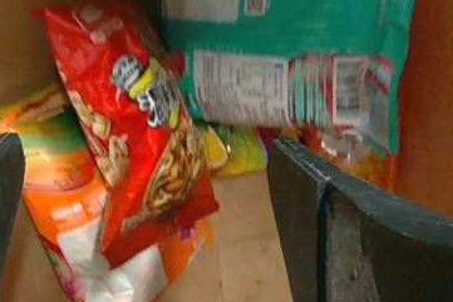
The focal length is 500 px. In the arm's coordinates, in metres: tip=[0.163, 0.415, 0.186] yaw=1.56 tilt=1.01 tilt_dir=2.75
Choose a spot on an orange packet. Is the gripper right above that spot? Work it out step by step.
Orange packet: at (80, 257)
Going straight down, the gripper lands at: (37, 122)
Error right in the picture ≈ 0.022 m
Error up in the picture ≈ -0.073 m
Picture right, in the arm's axes = (cos(yaw), sin(yaw)) = (cos(1.56), sin(1.56)) = (0.011, 1.000)
Picture up, in the arm's axes = (-sin(yaw), cos(yaw)) = (-1.000, 0.011)
Move = error right × picture right + error up × picture up = 0.022 × (0.011, 1.000) + (-0.073) × (-1.000, 0.011) = (0.073, 0.021) m
Target = tip + move = (0.163, 0.415) + (0.073, 0.021) = (0.236, 0.436) m
Distance to move = √(0.073² + 0.021²) = 0.076 m
Lined up (within 0.02 m)? 0.076 ≥ 0.02, so no
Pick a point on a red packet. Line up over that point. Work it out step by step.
Red packet: at (136, 125)
Going straight down, the gripper lands at: (37, 122)
Error right in the picture ≈ 0.032 m
Error up in the picture ≈ -0.001 m
Picture right, in the arm's axes = (cos(yaw), sin(yaw)) = (cos(1.56), sin(1.56)) = (0.011, 1.000)
Picture up, in the arm's axes = (-sin(yaw), cos(yaw)) = (-1.000, 0.011)
Move = error right × picture right + error up × picture up = 0.032 × (0.011, 1.000) + (-0.001) × (-1.000, 0.011) = (0.001, 0.032) m
Target = tip + move = (0.163, 0.415) + (0.001, 0.032) = (0.164, 0.447) m
Distance to move = √(0.001² + 0.032²) = 0.032 m
Lined up already (within 0.02 m)? 0.032 ≥ 0.02, so no
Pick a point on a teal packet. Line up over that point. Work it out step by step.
Teal packet: at (294, 38)
Going straight down, the gripper lands at: (37, 122)
Error right in the picture ≈ 0.117 m
Error up in the picture ≈ 0.044 m
Picture right, in the arm's axes = (cos(yaw), sin(yaw)) = (cos(1.56), sin(1.56)) = (0.011, 1.000)
Picture up, in the arm's axes = (-sin(yaw), cos(yaw)) = (-1.000, 0.011)
Move = error right × picture right + error up × picture up = 0.117 × (0.011, 1.000) + 0.044 × (-1.000, 0.011) = (-0.043, 0.117) m
Target = tip + move = (0.163, 0.415) + (-0.043, 0.117) = (0.120, 0.532) m
Distance to move = √((-0.043)² + 0.117²) = 0.125 m
Lined up already (within 0.02 m)? 0.125 ≥ 0.02, so no
